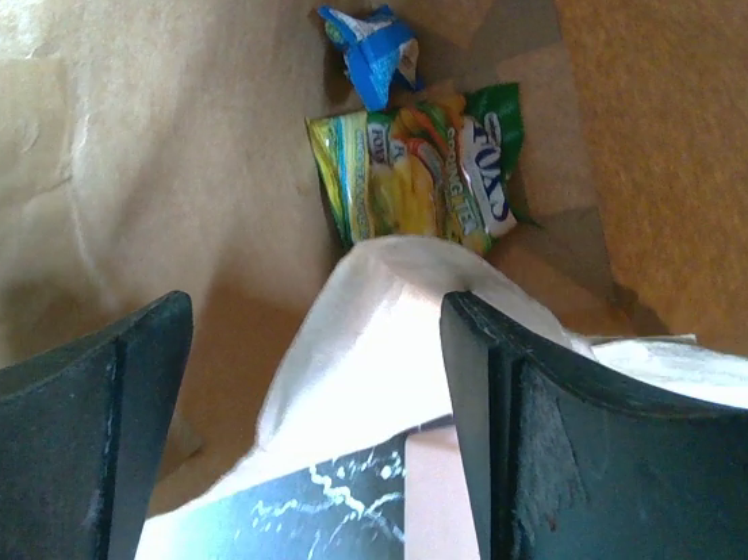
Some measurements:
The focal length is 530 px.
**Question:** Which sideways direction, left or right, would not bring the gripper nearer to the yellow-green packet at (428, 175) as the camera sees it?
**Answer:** left

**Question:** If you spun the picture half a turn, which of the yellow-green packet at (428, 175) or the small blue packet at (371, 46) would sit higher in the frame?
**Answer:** the yellow-green packet

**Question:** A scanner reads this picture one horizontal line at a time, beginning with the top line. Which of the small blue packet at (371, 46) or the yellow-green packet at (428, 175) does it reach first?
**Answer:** the small blue packet

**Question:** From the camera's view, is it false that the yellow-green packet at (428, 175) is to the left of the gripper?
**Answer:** yes

